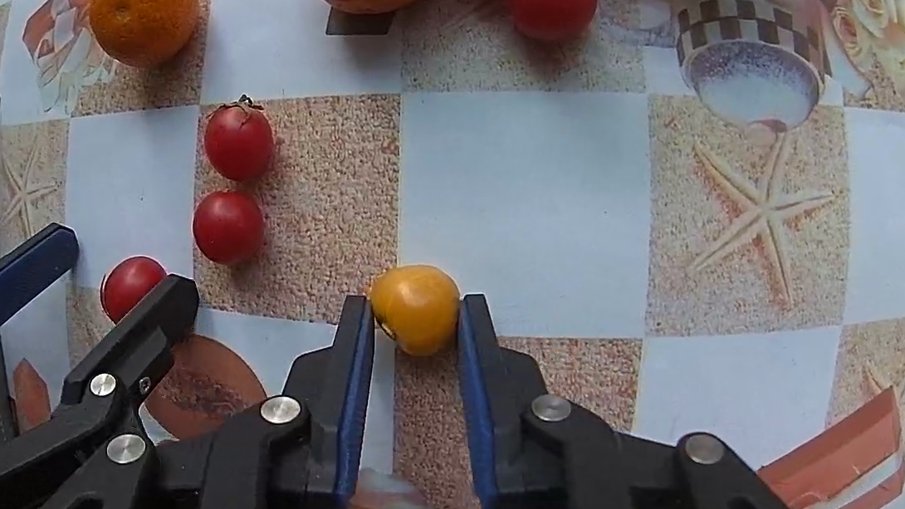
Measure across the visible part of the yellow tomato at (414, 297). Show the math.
Actual size ≈ 2.3 cm
Opposite edges: (404, 266), (433, 355)
Size in pixels = sqrt((433 - 404)^2 + (355 - 266)^2) = 94 px
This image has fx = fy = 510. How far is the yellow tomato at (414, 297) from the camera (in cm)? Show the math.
Distance from the camera = focal length * actual size / size in pixels = 510 * 2.3 / 94 = 12.5 cm
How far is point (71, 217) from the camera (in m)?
0.16
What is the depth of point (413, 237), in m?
0.14
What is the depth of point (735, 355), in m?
0.11
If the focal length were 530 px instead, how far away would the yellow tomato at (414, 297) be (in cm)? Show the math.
Distance from the camera = focal length * actual size / size in pixels = 530 * 2.3 / 94 = 13.0 cm
